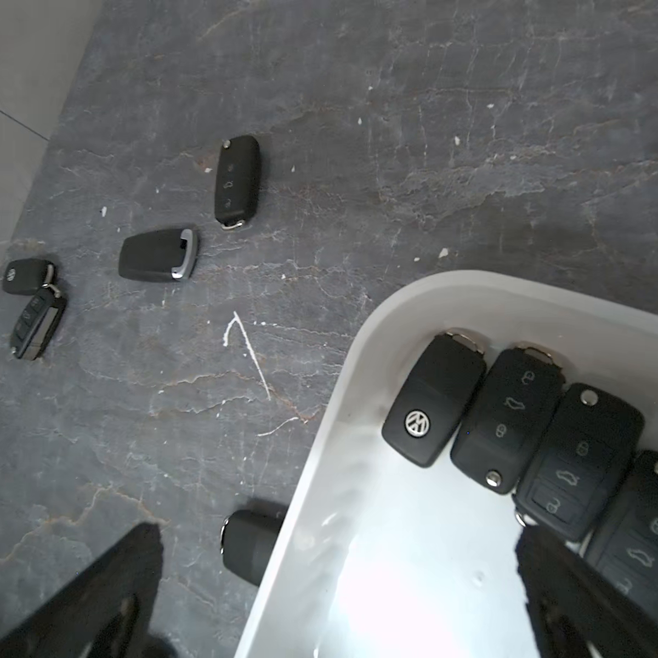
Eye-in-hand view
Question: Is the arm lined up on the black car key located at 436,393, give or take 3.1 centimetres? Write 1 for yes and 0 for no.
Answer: 0

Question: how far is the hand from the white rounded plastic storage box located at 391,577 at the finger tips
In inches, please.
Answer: About 5.0 inches straight-line.

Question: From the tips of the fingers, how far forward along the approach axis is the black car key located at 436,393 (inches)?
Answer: Still 3.7 inches.

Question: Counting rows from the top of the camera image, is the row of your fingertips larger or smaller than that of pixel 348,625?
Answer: The row number is smaller for the fingertips.

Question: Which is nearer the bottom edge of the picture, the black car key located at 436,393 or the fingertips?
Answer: The fingertips are nearer the bottom of the picture than the black car key located at 436,393.

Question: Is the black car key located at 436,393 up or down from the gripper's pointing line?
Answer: The gripper should go down.

